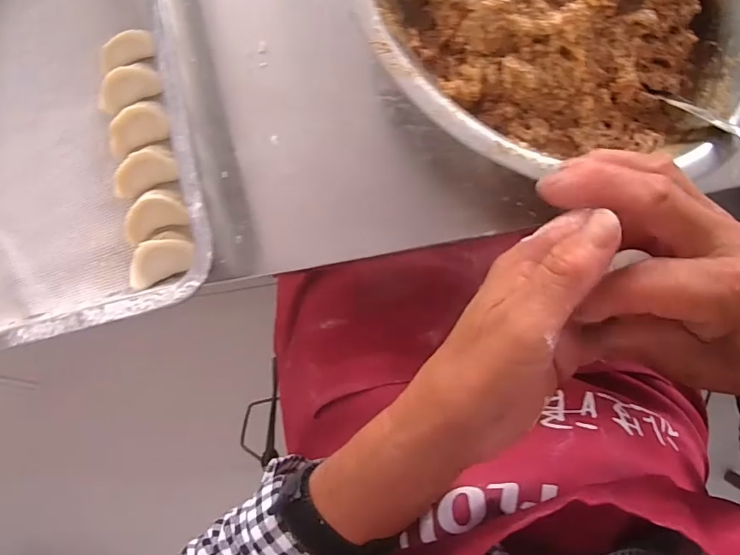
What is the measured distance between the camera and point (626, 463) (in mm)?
273

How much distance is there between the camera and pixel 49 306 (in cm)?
37.1

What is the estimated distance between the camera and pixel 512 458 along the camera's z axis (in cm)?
28.3

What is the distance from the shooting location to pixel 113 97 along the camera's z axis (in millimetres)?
346

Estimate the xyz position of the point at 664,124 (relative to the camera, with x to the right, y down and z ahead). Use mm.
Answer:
(200, -95, 300)

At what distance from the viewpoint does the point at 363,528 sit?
21.7cm

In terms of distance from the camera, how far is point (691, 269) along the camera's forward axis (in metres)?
0.169

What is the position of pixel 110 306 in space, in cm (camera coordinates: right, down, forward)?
(-17.1, 2.1, 31.9)

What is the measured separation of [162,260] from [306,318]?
12.9cm

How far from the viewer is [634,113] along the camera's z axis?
0.988 ft

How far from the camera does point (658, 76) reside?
29.5cm

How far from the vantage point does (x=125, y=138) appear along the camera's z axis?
34.6cm

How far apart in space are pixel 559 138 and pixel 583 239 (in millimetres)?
140

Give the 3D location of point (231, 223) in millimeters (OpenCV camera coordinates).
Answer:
(-108, -42, 402)
